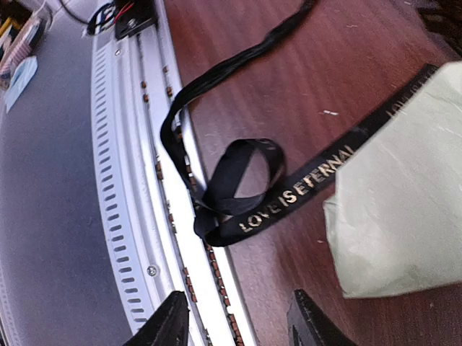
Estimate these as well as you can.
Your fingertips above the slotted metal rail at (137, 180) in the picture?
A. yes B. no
B.
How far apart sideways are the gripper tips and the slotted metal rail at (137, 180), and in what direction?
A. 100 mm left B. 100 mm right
A.
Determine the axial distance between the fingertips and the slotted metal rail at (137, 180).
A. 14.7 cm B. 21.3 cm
A.
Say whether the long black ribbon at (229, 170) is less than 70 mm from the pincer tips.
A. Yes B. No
B.
